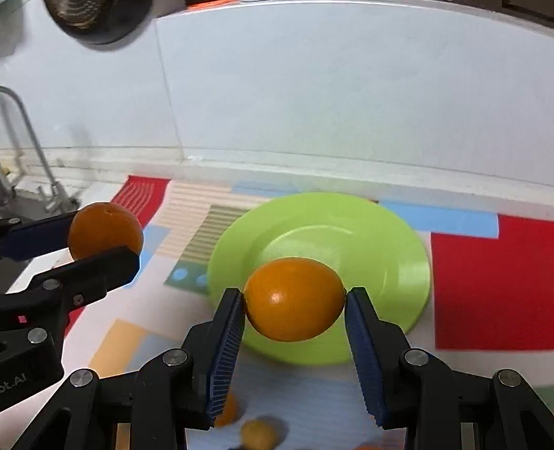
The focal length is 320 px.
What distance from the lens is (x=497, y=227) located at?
1.060 feet

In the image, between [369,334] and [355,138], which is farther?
[355,138]

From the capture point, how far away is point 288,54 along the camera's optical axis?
12.12 inches

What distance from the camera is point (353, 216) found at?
14.22 inches

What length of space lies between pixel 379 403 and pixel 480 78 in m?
0.33

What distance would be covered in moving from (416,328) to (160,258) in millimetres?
284

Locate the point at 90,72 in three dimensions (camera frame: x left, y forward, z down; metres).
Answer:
(0.284, 0.385, -0.223)

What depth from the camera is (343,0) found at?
25.5 cm

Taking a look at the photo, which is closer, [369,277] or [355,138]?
[369,277]

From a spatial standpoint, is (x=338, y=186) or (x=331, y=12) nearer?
(x=331, y=12)

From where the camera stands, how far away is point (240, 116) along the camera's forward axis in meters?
0.38

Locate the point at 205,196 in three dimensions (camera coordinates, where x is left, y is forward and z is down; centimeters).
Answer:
(9.6, 42.3, -3.7)

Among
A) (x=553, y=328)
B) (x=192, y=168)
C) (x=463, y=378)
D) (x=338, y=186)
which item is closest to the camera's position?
(x=463, y=378)

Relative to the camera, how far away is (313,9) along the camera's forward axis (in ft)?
0.88

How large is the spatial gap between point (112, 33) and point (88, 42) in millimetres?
72

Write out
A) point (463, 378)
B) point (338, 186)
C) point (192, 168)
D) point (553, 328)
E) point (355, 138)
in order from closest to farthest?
point (463, 378) → point (553, 328) → point (355, 138) → point (338, 186) → point (192, 168)

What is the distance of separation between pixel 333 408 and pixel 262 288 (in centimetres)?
17.0

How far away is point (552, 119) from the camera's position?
25.0 centimetres

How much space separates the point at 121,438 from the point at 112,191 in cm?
39.1

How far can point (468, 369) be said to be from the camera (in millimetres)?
222

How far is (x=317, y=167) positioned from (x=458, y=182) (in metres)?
0.17

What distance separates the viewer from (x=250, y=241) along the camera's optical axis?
0.35 meters

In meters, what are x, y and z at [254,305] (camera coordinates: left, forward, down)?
(0.008, 0.110, 0.028)
